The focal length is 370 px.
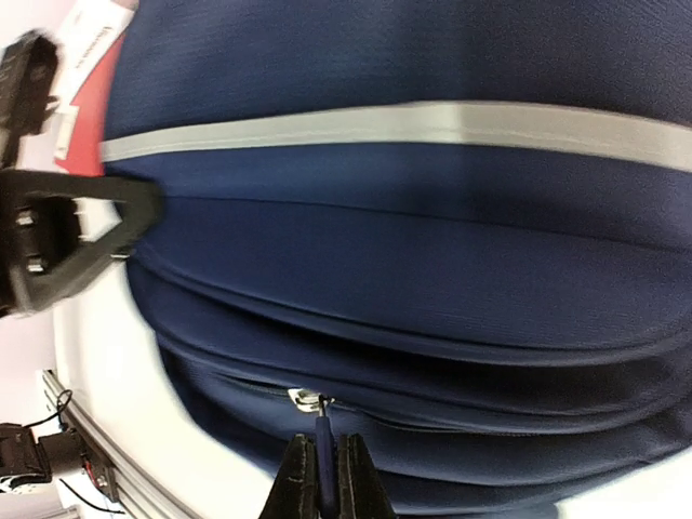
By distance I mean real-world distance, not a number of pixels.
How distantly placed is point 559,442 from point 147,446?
1.172ft

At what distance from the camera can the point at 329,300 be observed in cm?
11.5

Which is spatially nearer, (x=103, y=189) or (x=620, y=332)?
(x=620, y=332)

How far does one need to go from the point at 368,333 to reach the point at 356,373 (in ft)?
0.050

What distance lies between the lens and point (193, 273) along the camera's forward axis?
13.6 cm

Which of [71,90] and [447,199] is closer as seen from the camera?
[447,199]

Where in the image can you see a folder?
[95, 119]

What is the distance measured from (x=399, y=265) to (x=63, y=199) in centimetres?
15.6

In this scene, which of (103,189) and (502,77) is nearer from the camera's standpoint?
(502,77)

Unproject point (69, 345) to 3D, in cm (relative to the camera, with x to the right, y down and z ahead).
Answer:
(-39.3, 12.5, 43.9)

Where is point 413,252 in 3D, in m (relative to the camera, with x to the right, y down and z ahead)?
(0.023, -0.002, 0.111)

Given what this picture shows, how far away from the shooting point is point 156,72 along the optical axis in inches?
5.02

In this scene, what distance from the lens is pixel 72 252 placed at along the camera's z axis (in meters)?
0.146

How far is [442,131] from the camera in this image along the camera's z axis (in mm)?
103

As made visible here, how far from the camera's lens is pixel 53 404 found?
1.599 feet

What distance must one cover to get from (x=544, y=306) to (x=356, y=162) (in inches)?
2.77

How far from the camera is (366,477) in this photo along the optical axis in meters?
0.068

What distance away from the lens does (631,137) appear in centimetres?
7.5
